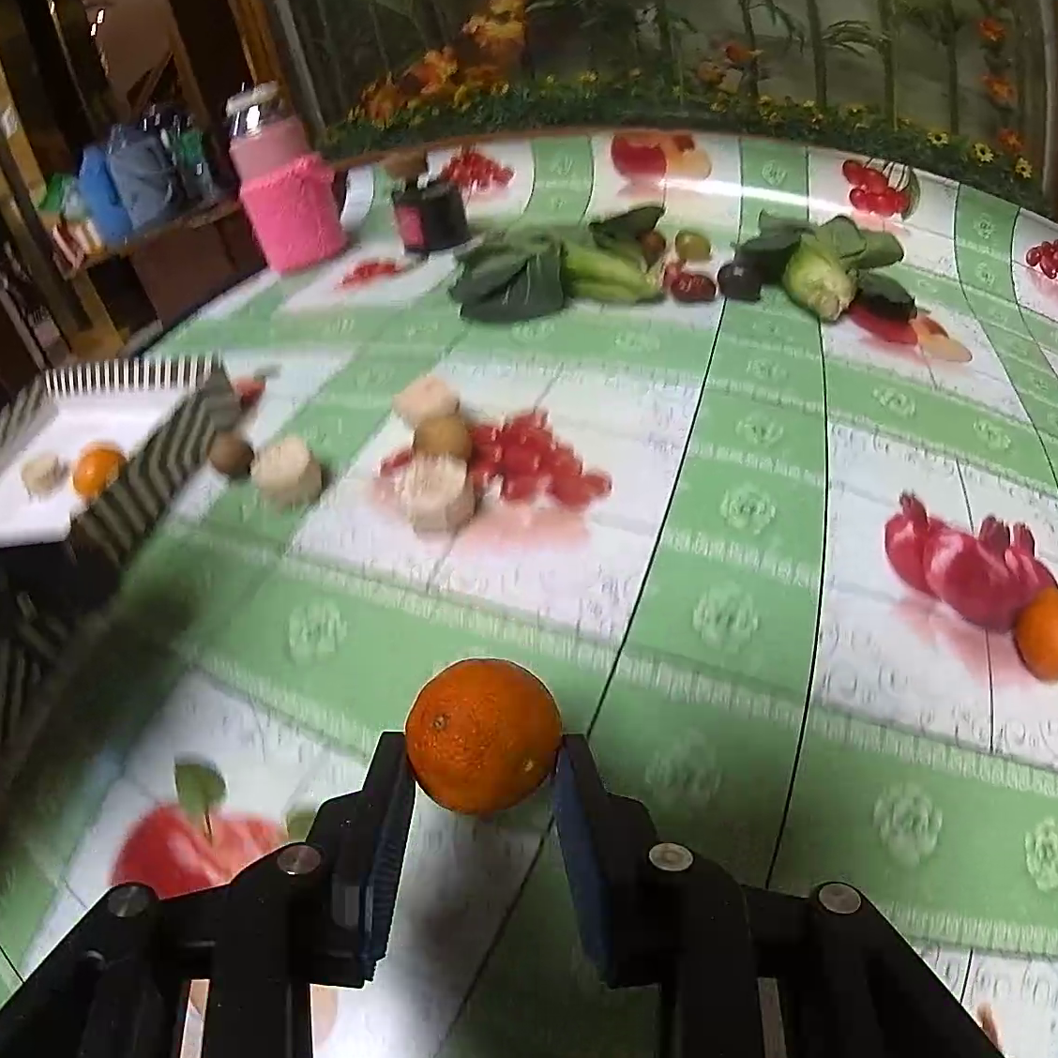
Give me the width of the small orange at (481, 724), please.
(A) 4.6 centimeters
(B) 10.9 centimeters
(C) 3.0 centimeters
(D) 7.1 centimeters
(C) 3.0 centimeters
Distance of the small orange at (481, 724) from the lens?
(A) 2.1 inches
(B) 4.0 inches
(B) 4.0 inches
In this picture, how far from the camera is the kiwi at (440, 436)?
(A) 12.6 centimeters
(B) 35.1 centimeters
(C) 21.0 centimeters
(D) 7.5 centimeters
(C) 21.0 centimeters
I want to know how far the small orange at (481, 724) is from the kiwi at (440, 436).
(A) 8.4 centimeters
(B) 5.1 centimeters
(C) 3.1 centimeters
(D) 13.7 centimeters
(D) 13.7 centimeters
